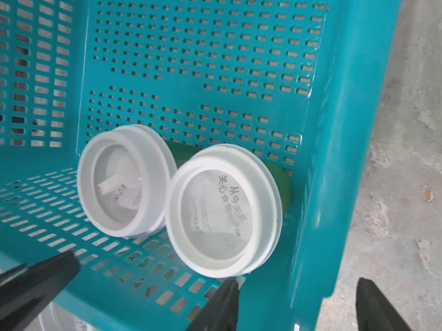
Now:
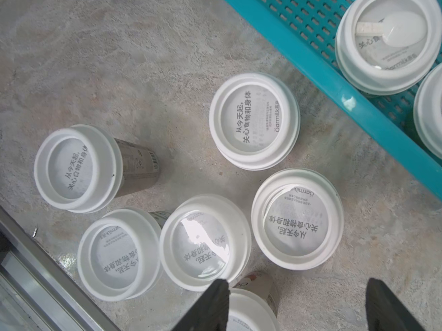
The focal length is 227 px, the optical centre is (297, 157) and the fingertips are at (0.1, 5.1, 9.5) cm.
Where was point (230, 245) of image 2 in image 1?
out of view
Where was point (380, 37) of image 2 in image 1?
[123, 185]
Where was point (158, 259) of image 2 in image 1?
out of view
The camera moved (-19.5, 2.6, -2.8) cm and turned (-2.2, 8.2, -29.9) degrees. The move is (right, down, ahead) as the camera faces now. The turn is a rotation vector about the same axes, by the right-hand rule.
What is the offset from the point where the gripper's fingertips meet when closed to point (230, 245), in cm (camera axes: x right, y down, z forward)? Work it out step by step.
In image 1: out of view, so can't triangulate
Depth ≈ 17.4 cm
Right of the camera ≈ -5.1 cm
Down from the camera ≈ 6.3 cm
Offset = (right, down, depth) − fingertips = (-5.1, 6.3, 17.4) − (0.1, 5.1, 9.5) = (-5.2, 1.2, 7.9) cm
Between the fingers? no
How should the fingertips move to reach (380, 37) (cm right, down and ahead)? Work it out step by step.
In image 1: (123, 185)
Lens distortion: small
With the camera's turn undone = (123, 185) rotated by (2.2, -8.2, 29.9) degrees = (78, 68)
Parallax in x = 78 − 380 = -302 px
Pixels from centre = 78 − 297 = -219 px
Depth = (focal length × move right − pixels from centre × move ahead) / parallax = (227 × (-19.5) − (-219) × (-2.8)) / (-302) = (-4426.5 − 613.2) / (-302) = -5039.7 / (-302) = 16.7 cm
Right of the camera ≈ 6.1 cm
Down from the camera ≈ -8.3 cm
Offset = (right, down, depth) − fingertips = (6.1, -8.3, 16.7) − (0.1, 5.1, 9.5) = (6.0, -13.4, 7.2) cm
Between the fingers? no
